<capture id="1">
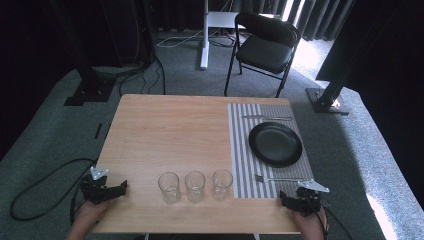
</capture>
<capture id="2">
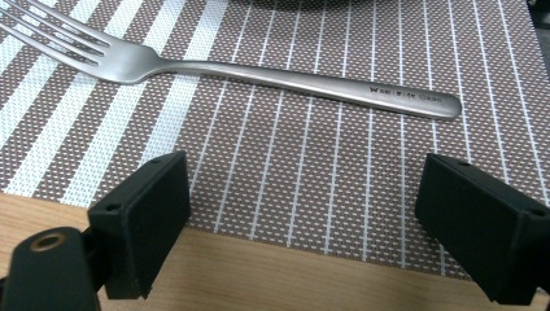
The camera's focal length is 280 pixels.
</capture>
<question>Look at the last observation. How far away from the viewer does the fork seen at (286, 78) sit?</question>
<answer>0.12 meters</answer>
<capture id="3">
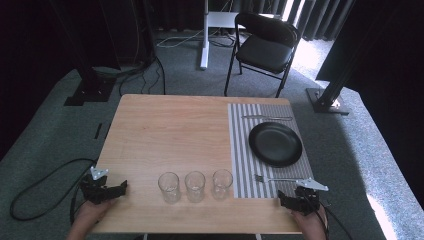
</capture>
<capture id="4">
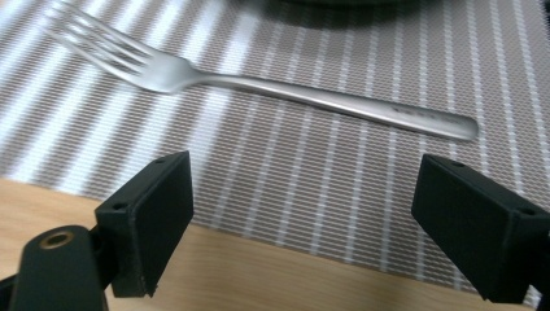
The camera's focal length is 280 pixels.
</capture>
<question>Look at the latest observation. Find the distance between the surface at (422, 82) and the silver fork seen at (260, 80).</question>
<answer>0.08 meters</answer>
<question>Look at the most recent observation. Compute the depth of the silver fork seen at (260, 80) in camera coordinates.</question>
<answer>0.13 meters</answer>
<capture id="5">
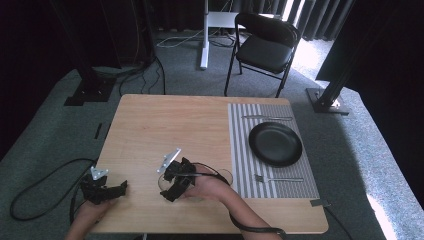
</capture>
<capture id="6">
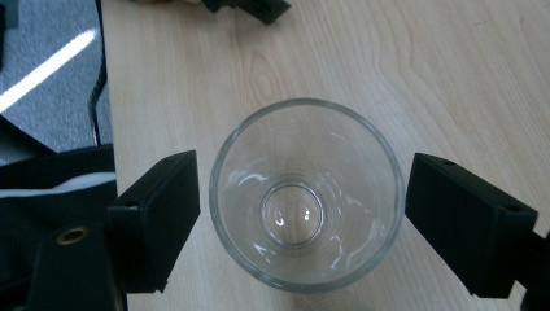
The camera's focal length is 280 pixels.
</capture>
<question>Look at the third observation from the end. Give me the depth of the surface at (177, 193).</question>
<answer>0.08 meters</answer>
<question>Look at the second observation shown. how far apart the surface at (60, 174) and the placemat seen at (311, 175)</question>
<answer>0.10 meters</answer>
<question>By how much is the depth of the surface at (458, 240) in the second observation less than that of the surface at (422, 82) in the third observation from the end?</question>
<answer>0.06 meters</answer>
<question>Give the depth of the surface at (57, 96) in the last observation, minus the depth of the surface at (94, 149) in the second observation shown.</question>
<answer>0.83 meters</answer>
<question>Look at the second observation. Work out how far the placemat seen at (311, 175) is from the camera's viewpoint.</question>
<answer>0.11 meters</answer>
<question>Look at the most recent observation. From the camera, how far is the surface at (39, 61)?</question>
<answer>0.99 meters</answer>
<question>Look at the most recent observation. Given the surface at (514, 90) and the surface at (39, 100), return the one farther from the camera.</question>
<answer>The surface at (39, 100)</answer>
